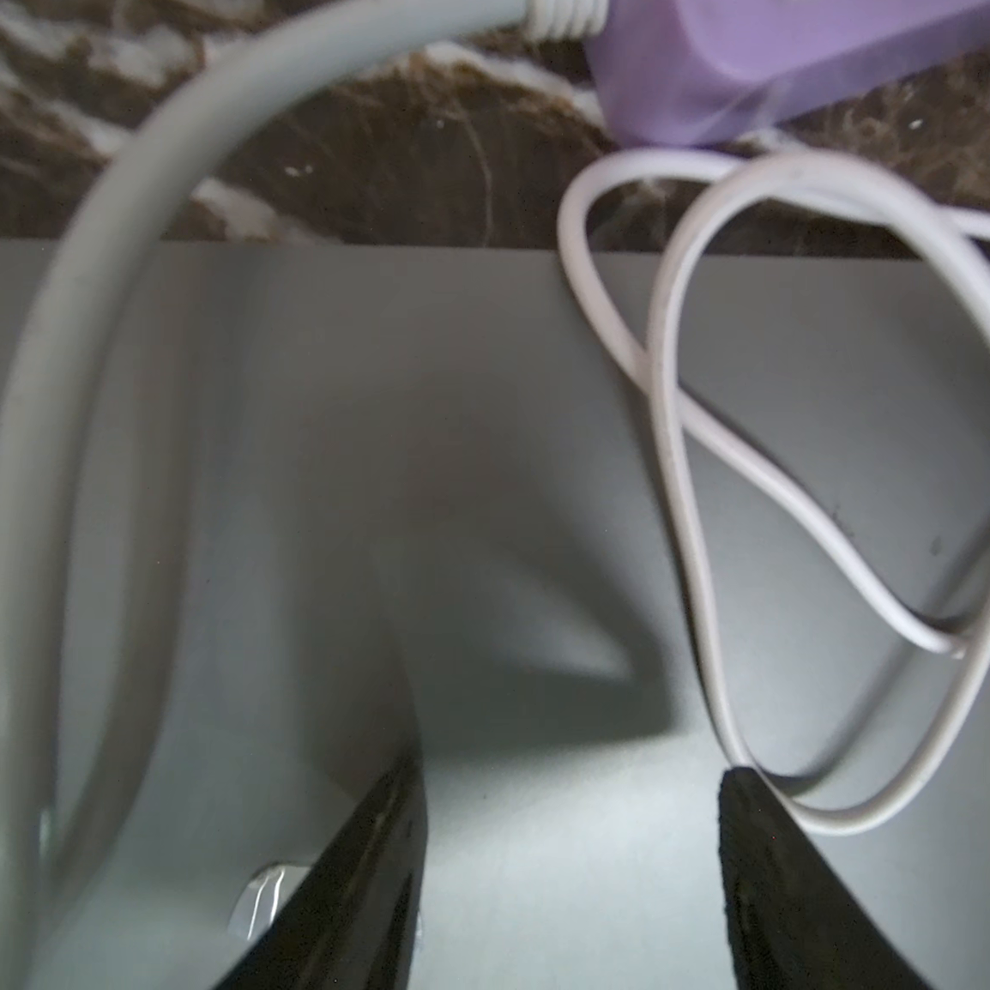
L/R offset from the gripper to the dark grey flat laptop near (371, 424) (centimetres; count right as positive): -2.9
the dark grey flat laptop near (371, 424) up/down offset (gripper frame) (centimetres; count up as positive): 5.5
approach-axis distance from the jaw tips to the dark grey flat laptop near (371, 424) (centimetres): 1.8
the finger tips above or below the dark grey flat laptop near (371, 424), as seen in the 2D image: below
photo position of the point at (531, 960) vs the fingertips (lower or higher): lower
